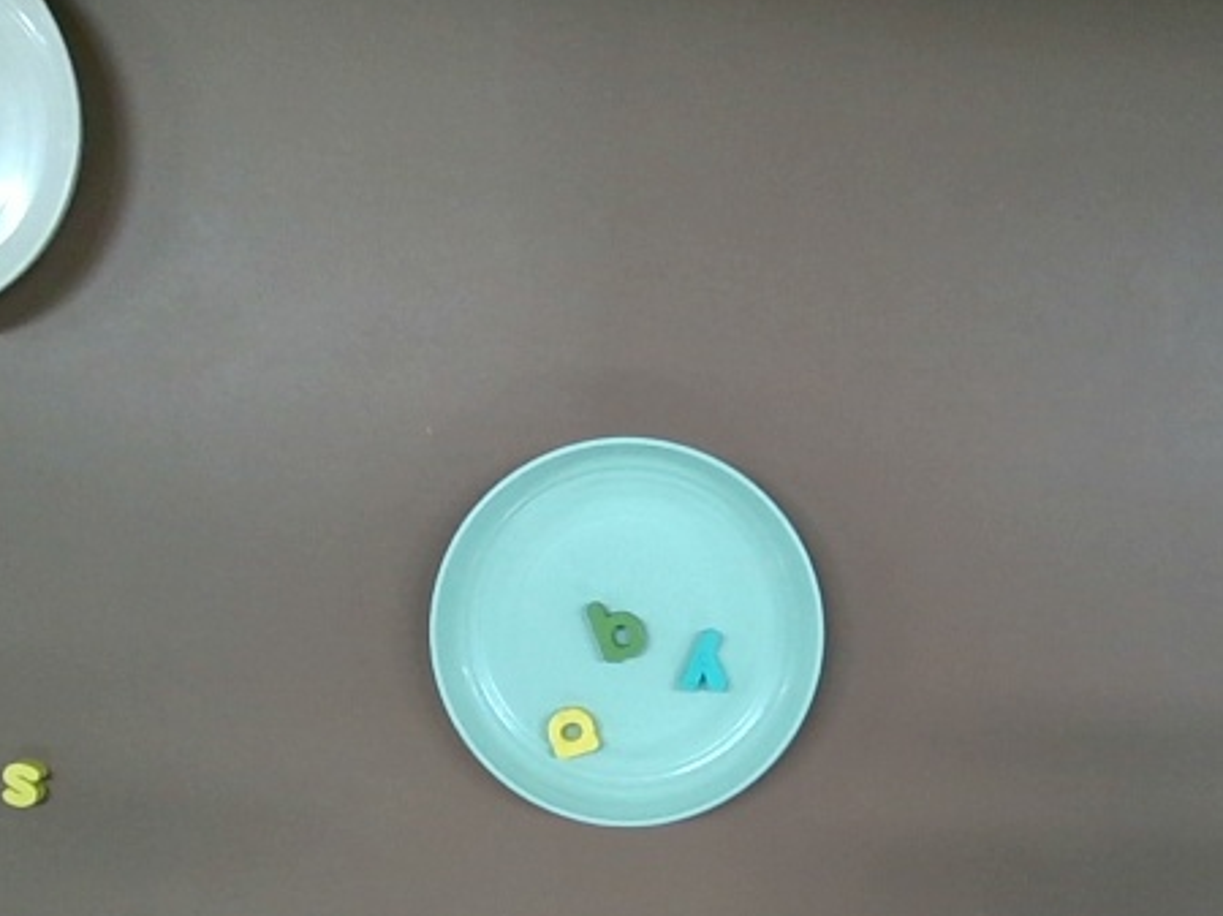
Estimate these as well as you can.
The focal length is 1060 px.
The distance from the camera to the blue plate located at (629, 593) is 0.549 m.
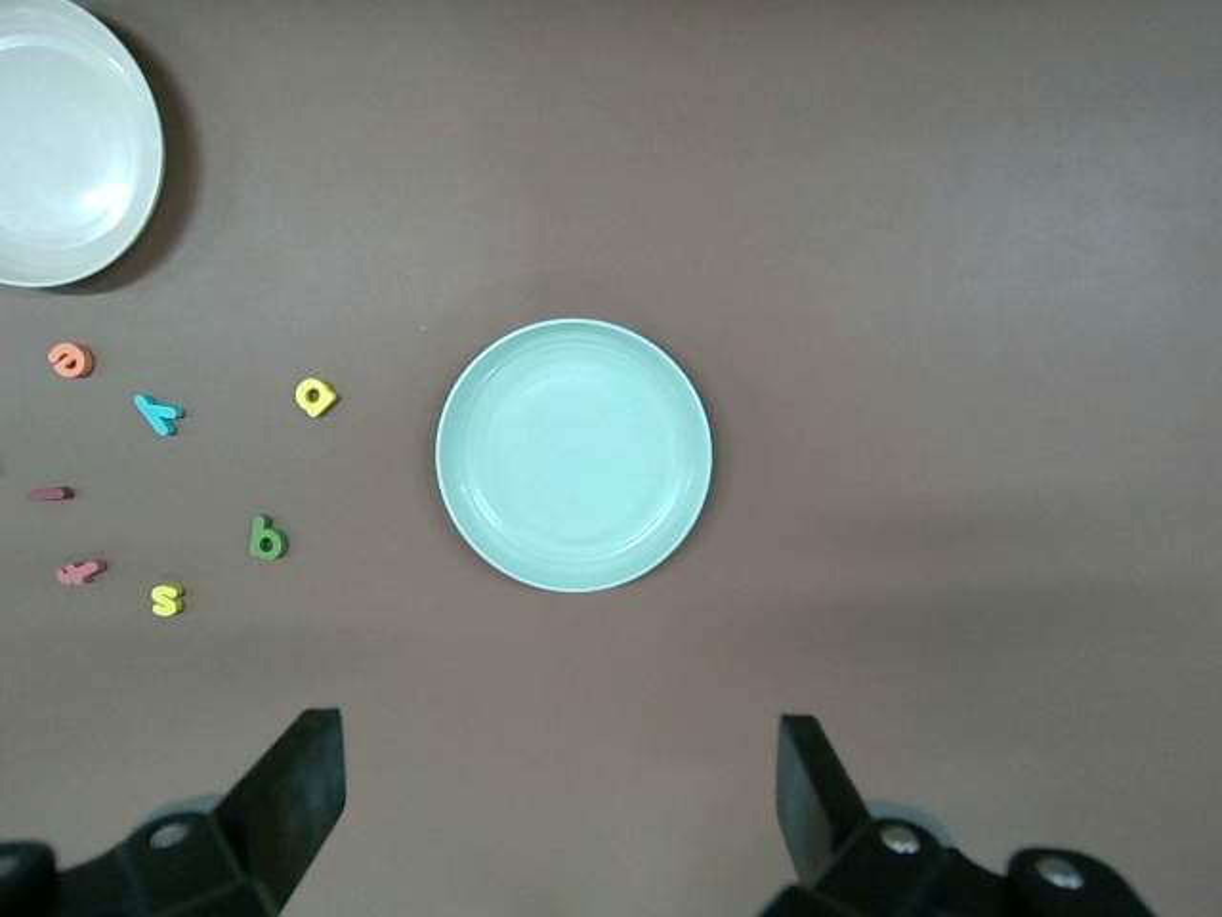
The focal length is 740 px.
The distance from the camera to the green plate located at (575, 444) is 0.552 m.
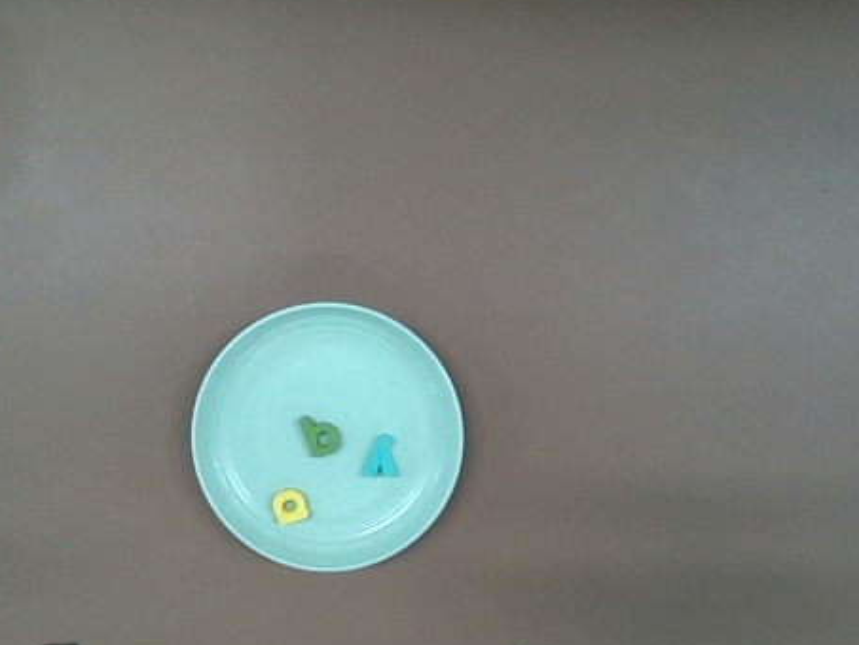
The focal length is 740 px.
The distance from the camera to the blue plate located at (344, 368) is 0.550 m.
